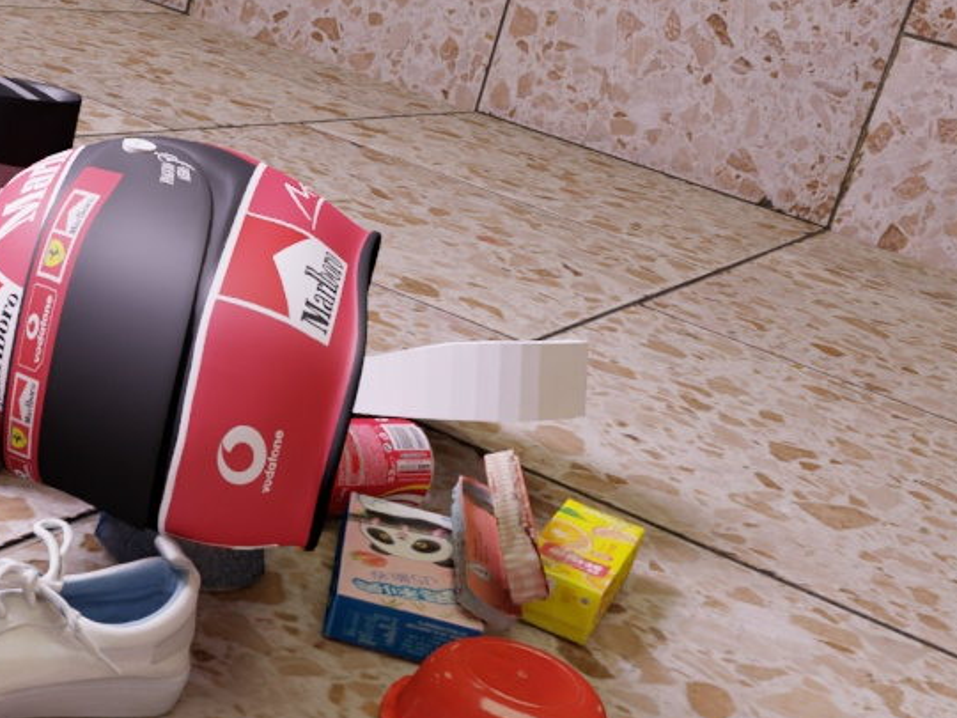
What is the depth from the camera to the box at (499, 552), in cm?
99.5
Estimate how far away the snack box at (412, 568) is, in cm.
98.7
